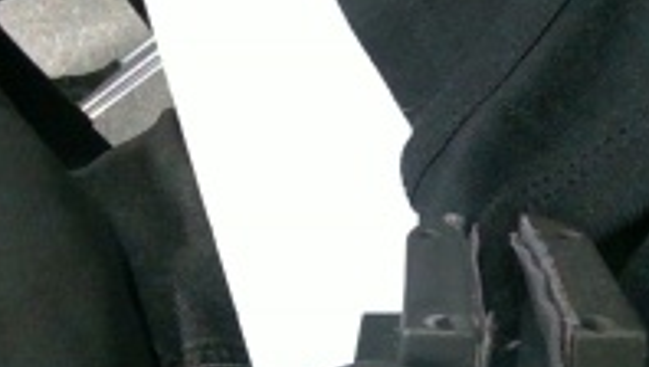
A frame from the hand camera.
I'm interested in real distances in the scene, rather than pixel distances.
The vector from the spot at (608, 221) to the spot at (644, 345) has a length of 3.6 centimeters.
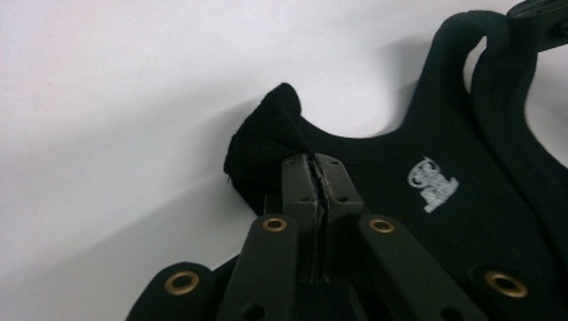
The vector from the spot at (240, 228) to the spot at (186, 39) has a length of 10.8 centimeters.
